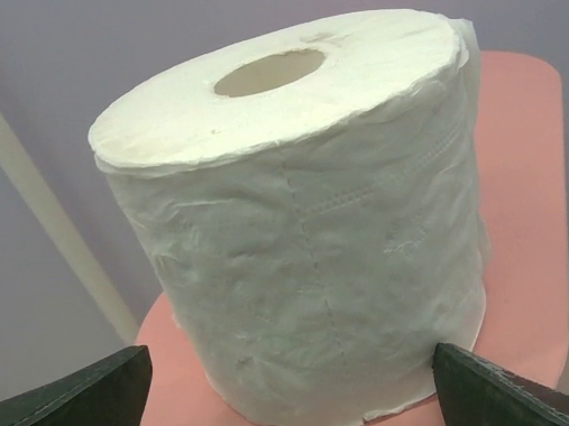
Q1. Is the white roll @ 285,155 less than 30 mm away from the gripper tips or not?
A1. no

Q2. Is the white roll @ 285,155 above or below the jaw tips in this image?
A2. above

